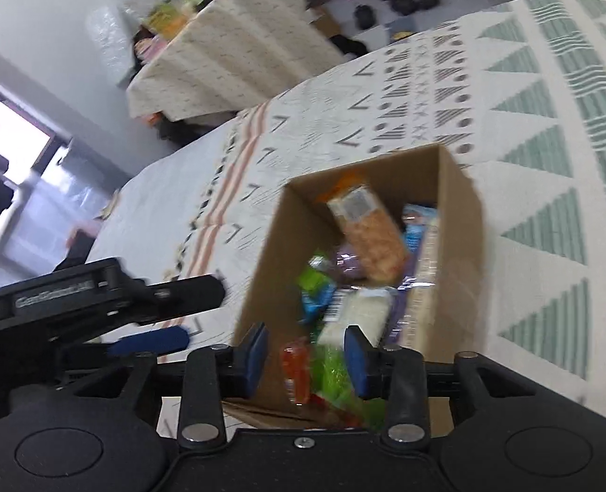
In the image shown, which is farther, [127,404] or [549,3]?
[549,3]

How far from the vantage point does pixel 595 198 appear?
0.676ft

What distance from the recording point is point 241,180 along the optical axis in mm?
616

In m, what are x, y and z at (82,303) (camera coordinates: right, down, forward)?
(-0.078, 0.020, 0.105)

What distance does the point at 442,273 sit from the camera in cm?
17.3

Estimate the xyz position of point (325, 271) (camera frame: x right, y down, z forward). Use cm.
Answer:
(1.9, 2.1, 29.3)

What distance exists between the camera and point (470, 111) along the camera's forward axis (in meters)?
0.342

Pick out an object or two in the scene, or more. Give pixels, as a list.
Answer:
- window (22, 143)

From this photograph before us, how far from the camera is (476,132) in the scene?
32.4 cm

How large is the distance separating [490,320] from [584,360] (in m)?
0.081

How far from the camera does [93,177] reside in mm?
2033

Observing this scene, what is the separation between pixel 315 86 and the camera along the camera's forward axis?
61.2 cm

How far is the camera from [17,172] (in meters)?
1.996

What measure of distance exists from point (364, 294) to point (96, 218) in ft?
9.047

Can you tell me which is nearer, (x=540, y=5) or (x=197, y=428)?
(x=197, y=428)

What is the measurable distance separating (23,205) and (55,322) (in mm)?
2799

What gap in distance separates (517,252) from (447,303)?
0.115m

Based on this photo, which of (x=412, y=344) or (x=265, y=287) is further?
(x=265, y=287)
